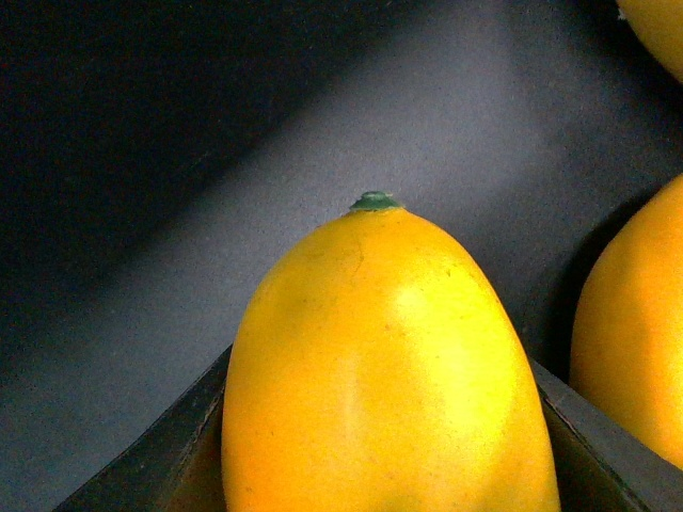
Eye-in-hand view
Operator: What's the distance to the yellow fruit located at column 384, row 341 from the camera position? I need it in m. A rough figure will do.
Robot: Roughly 0.06 m.
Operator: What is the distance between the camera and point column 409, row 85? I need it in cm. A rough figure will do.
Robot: 13 cm or so.
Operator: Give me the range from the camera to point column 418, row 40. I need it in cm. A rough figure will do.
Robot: Around 13 cm.
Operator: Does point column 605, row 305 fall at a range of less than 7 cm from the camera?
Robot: No.
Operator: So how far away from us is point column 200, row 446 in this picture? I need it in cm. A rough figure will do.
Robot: About 7 cm from the camera.
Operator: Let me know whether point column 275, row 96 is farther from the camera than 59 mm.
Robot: Yes.
